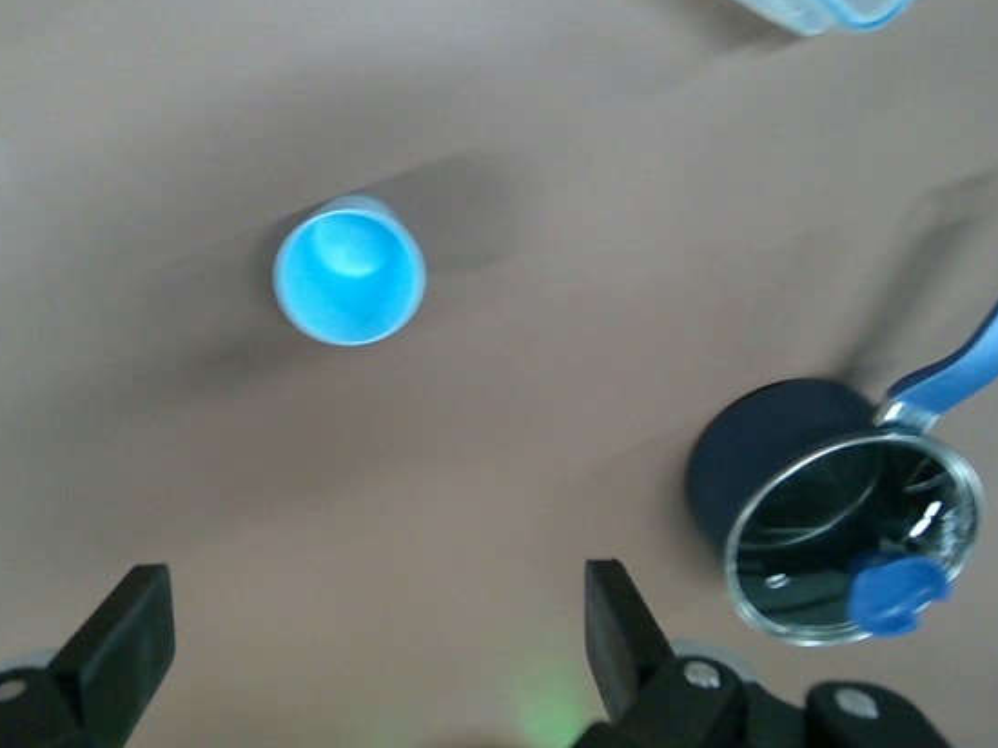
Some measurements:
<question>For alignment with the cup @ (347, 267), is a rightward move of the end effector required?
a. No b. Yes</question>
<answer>a. No</answer>
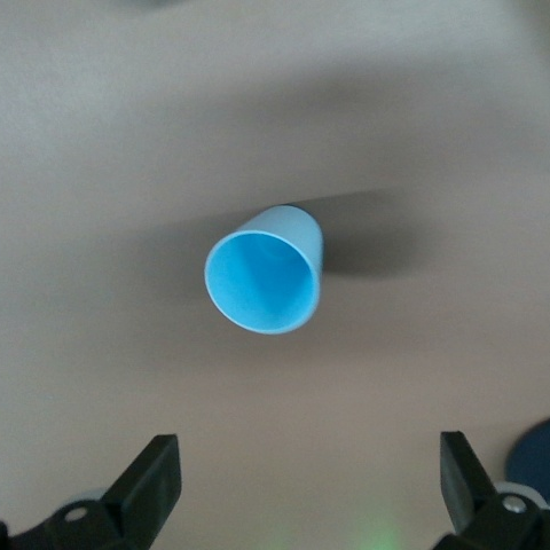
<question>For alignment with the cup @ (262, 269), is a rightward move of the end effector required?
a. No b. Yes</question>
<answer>a. No</answer>
